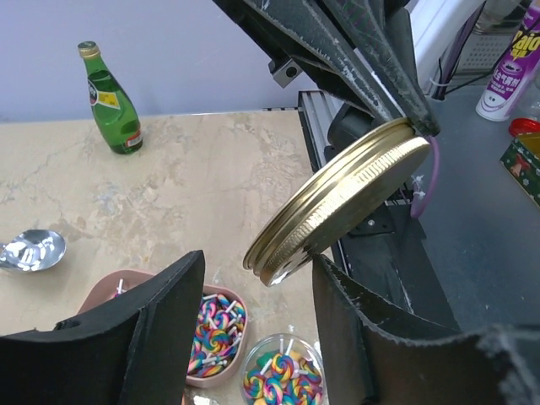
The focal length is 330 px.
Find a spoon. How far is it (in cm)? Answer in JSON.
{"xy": [29, 250], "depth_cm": 42.7}
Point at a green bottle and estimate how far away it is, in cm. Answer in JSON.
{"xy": [111, 97], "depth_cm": 52.3}
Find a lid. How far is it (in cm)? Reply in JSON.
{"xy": [337, 207], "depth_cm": 9.4}
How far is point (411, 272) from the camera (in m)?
0.438
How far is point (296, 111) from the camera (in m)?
0.696
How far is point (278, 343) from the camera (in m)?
0.333
